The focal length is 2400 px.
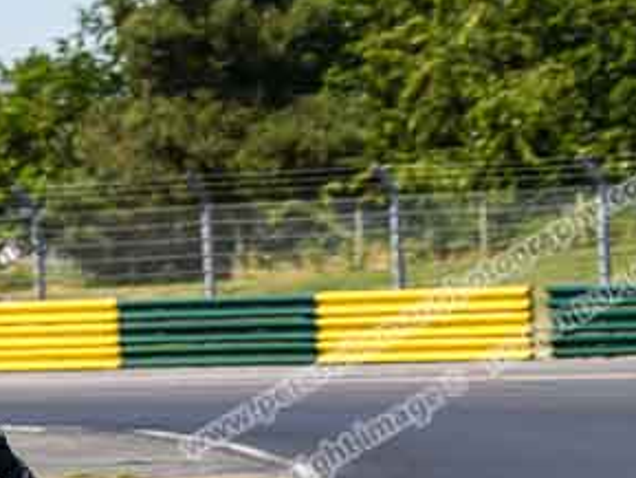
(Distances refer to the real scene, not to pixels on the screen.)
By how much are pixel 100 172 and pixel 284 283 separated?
28746mm

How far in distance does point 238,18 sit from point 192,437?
4000cm

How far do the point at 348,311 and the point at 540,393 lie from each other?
528 centimetres

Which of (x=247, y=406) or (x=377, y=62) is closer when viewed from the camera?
(x=247, y=406)

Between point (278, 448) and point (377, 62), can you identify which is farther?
point (377, 62)

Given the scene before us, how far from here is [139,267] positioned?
3140cm

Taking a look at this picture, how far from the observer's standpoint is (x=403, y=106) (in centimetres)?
5945

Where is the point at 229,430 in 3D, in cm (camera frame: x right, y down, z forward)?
(-79, 172, 2156)

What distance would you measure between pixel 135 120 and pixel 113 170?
4.49 ft

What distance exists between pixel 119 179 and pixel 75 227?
2745 cm

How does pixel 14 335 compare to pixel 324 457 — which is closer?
pixel 324 457

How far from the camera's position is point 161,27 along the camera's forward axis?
196 feet

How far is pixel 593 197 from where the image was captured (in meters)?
29.8

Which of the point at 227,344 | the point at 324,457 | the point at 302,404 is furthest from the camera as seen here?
the point at 227,344

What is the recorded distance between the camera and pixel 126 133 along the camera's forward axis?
59.0m

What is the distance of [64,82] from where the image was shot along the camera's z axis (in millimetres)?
74693

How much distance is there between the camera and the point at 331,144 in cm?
5852

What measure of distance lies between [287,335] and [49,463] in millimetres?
9925

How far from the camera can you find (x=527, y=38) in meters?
56.1

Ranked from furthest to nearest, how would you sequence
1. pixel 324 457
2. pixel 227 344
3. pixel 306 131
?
1. pixel 306 131
2. pixel 227 344
3. pixel 324 457

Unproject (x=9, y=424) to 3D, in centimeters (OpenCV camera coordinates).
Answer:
(-300, 180, 2323)

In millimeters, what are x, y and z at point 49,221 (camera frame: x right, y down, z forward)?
(-3510, -232, 31276)

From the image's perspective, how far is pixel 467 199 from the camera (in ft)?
99.6
